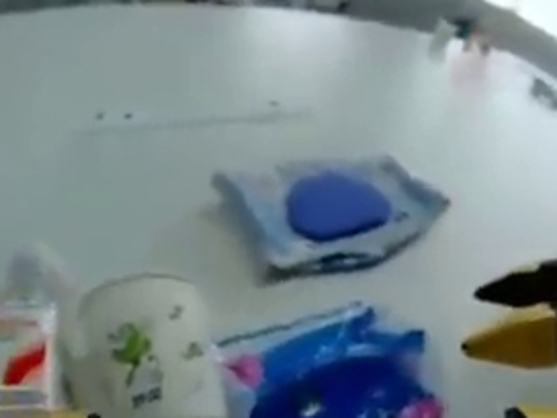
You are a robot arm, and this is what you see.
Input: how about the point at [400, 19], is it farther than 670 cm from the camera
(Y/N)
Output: N.
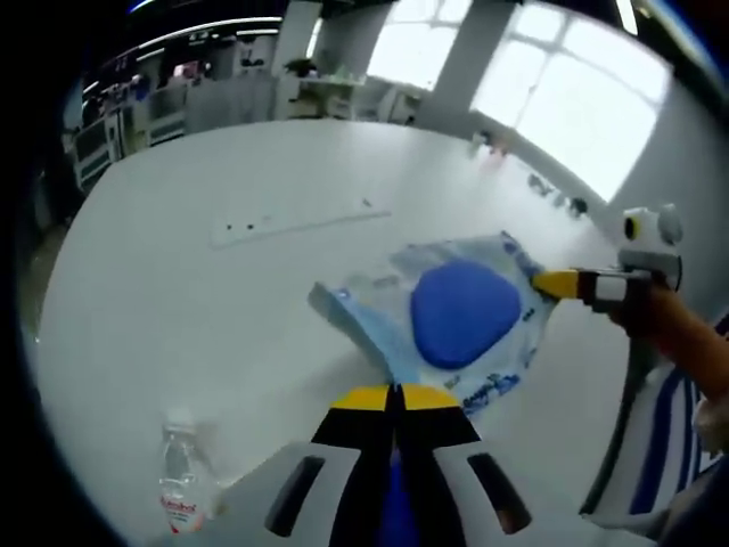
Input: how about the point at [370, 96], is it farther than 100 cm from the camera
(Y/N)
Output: Y.
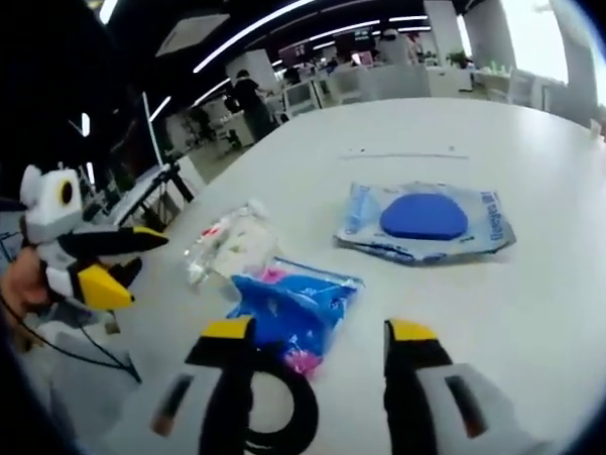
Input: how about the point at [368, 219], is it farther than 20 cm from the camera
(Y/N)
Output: Y.
